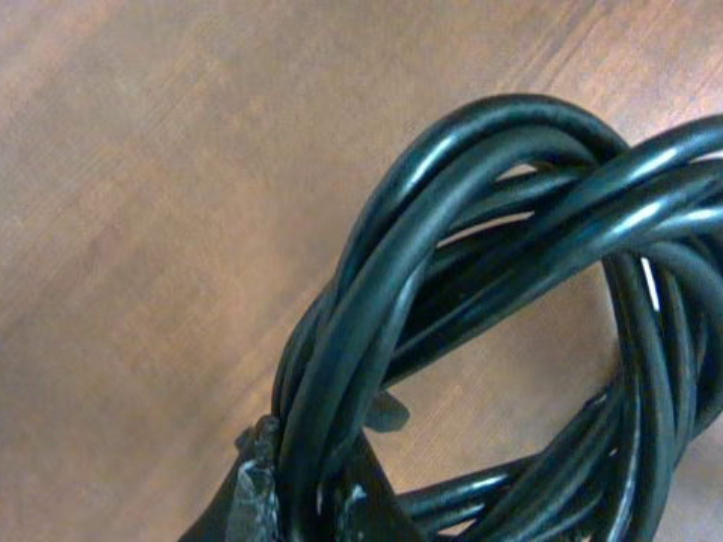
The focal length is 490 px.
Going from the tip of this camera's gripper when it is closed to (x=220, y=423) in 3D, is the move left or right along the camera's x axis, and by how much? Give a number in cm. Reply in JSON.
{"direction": "left", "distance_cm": 7.2}

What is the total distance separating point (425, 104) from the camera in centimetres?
31.7

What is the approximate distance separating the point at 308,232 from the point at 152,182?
106 mm

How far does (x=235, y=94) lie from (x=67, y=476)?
0.26 meters

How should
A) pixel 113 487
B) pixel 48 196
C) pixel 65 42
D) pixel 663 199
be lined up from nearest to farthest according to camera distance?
pixel 663 199 → pixel 113 487 → pixel 48 196 → pixel 65 42

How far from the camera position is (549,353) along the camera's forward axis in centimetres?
28.8

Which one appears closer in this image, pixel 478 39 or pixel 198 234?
pixel 198 234

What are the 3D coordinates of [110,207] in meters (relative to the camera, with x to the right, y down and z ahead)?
(-0.161, -0.041, 0.300)

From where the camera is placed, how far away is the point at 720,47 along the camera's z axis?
0.33 metres

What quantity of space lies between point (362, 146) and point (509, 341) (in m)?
0.15

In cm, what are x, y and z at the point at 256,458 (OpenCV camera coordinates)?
(-1.6, 2.8, 7.3)

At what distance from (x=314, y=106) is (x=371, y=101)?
0.121 feet

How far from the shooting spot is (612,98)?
319 mm

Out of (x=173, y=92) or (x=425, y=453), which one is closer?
(x=425, y=453)

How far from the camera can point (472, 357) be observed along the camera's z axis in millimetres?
286

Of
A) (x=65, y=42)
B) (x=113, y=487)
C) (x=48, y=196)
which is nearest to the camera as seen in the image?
(x=113, y=487)

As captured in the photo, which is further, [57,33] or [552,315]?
[57,33]

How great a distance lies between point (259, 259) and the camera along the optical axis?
0.29 metres

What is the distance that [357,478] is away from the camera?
0.07m

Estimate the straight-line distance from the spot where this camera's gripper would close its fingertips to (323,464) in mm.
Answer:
17

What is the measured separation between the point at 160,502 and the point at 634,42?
1.328 ft

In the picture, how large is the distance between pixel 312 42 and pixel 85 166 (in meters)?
0.17

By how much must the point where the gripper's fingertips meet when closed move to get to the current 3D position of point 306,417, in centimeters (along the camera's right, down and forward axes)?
(0.1, -1.1, -1.8)

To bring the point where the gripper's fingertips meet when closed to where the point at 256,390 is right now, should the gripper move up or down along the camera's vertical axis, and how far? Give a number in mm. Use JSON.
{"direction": "down", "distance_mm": 36}

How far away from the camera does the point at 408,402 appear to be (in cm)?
28.1

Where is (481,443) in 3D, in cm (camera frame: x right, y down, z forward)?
(6.6, 9.6, 27.7)

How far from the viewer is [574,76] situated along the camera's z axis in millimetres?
322
